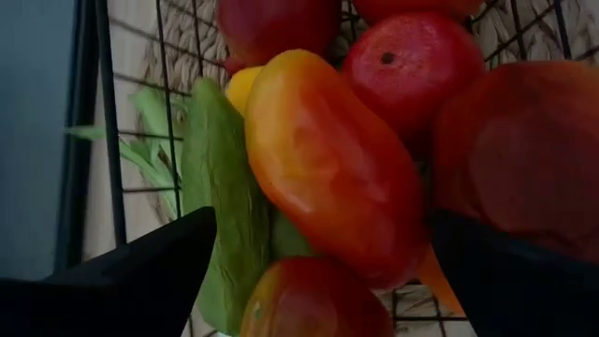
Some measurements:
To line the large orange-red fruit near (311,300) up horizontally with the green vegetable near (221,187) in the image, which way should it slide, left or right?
left
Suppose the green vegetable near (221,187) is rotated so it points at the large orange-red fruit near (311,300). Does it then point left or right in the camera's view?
right
